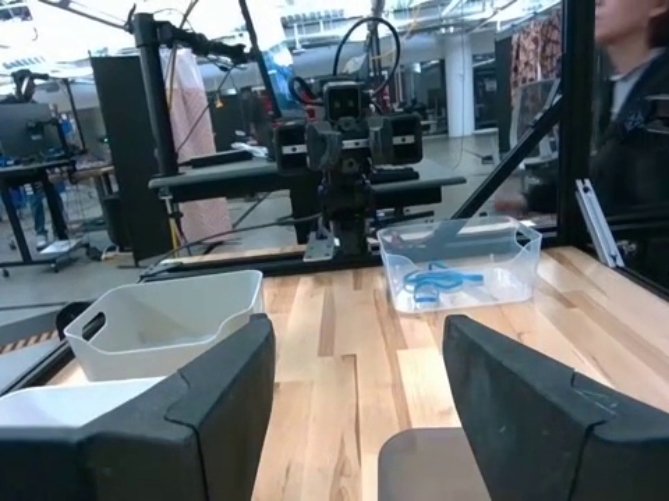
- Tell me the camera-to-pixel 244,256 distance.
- 0.85 m.
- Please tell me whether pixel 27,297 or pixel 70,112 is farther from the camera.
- Pixel 70,112.
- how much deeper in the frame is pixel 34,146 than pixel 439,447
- 3.71 m.
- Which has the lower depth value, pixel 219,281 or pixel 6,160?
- Pixel 219,281.
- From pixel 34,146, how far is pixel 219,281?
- 4.36 m.
